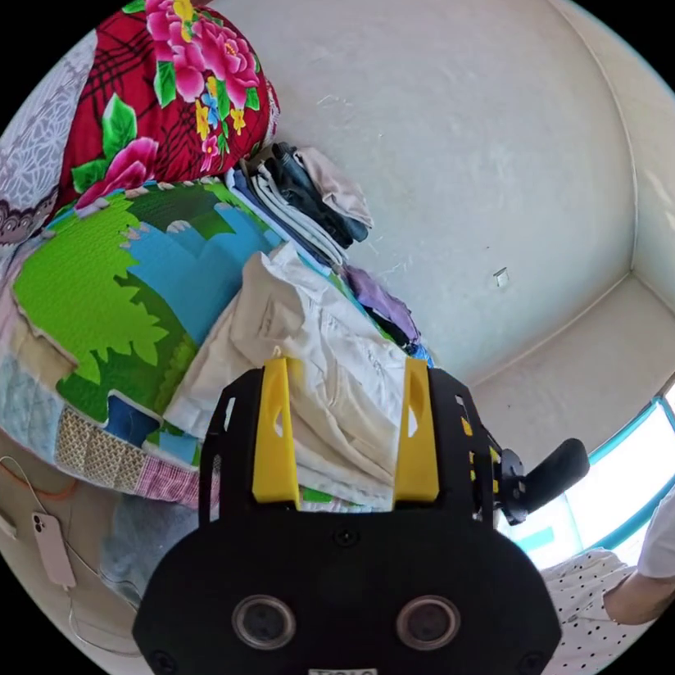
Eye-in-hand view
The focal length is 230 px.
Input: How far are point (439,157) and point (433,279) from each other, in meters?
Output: 0.776
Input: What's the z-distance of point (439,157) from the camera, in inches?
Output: 37.2
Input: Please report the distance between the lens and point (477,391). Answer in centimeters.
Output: 225.3
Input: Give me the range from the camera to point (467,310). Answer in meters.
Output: 1.638
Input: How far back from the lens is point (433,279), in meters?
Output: 1.454
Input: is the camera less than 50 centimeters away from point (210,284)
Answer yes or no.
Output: Yes.
